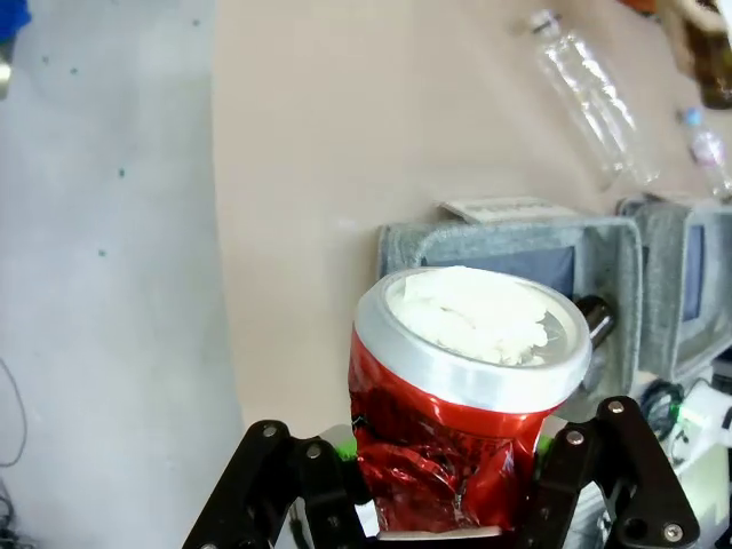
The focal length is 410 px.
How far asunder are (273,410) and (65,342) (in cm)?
108.5

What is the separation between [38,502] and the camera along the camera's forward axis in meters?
1.015

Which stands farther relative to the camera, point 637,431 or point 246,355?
point 246,355

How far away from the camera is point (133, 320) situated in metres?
1.109

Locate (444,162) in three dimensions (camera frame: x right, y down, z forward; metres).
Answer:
(0.077, -0.116, 0.393)

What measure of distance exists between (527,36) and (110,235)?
1165 millimetres

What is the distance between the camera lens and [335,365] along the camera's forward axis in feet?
1.249

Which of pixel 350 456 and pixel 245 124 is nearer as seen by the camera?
pixel 350 456

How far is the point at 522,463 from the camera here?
9.4 centimetres

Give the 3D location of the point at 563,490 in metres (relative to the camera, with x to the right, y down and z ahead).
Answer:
(0.045, 0.047, 0.078)

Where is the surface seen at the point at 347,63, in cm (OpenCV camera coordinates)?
(-1.8, -20.4, 35.4)

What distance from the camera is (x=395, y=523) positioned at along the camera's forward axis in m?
0.093

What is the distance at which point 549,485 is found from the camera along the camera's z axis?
8.1 cm

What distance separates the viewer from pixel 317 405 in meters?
0.380

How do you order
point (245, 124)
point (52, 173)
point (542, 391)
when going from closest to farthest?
point (542, 391) → point (245, 124) → point (52, 173)

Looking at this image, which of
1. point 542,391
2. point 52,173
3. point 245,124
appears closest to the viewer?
point 542,391

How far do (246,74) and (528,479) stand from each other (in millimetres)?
365

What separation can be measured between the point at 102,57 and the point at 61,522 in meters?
1.633

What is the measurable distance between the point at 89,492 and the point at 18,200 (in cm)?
100.5

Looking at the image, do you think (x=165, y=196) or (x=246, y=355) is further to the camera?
(x=165, y=196)

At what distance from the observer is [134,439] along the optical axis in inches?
44.53

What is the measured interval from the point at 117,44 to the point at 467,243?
1281 millimetres

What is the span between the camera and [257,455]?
103mm
